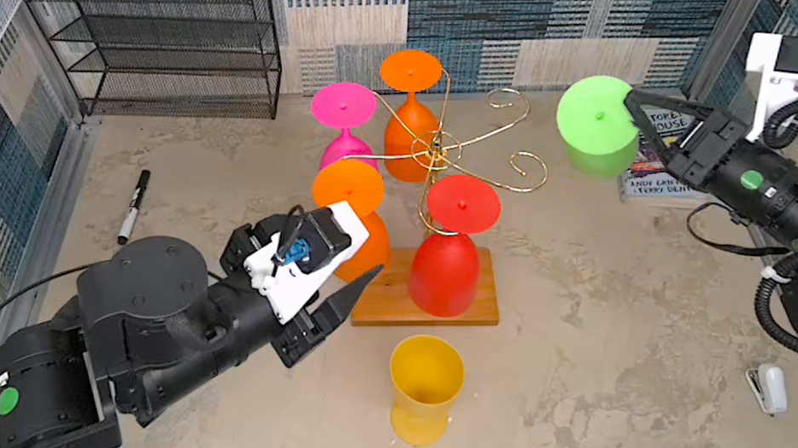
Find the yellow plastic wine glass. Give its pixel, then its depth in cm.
(427, 373), 79.3 cm
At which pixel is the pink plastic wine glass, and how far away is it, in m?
(345, 107), 0.754 m
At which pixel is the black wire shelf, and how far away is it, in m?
(141, 20), 1.129 m
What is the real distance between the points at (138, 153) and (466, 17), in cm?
63.1
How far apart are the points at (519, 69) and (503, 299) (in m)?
0.48
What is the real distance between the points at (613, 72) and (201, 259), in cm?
106.5
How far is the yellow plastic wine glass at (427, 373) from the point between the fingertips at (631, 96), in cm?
41.1
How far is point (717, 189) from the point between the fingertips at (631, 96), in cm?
11.2
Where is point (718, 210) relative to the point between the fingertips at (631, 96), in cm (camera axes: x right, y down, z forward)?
5.6, 10.1, -4.5
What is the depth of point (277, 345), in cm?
49.2
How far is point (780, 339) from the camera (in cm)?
45.9
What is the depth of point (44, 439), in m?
0.37
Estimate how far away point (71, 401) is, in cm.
38.5
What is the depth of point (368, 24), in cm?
115.6
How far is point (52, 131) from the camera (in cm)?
119.9
